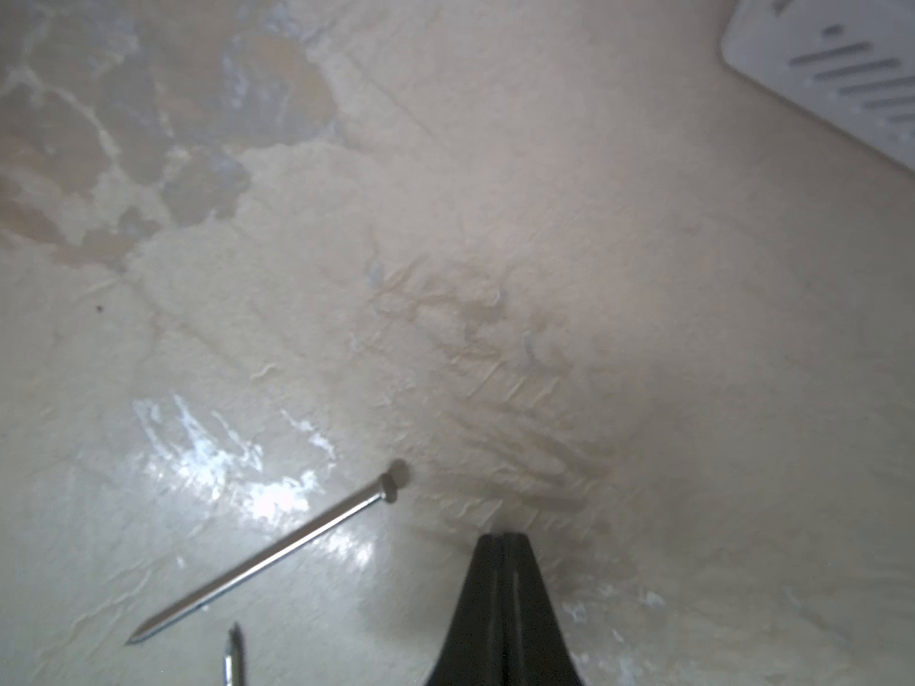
distance from fingertips to the single nail at pixel (269, 555)? [millimeters] Roughly is fine. Don't use digits. -> Sixty millimetres
Relative to the claw's center line in the wrist camera, how far up or down is the white file organiser at pixel (909, 90)? [millimeters] Roughly is fine. Don't use digits. -> Ninety-five millimetres up
Quick one: is the white file organiser at pixel (909, 90) leftward of the tool tip? (Y/N) -> N
What forward distance along the gripper's axis separates the fingertips from the white file organiser at pixel (909, 90)? [millimeters] Roughly is fine. Don't use digits. -> Thirty millimetres
